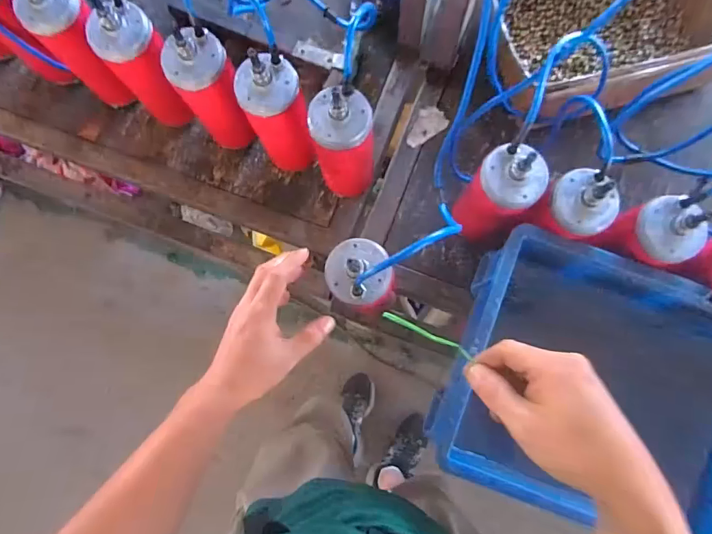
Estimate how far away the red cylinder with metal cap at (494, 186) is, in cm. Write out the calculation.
Edges: (533, 148), (470, 240)
Physical size ≈ 14.5 cm
Size in pixels = √((533 − 470)² + (240 − 148)²) = 112 px
Focal length ≈ 420 px
Distance from the camera = focal length × physical size ÷ size in pixels = 420 × 14.5 ÷ 112 = 54.4 cm
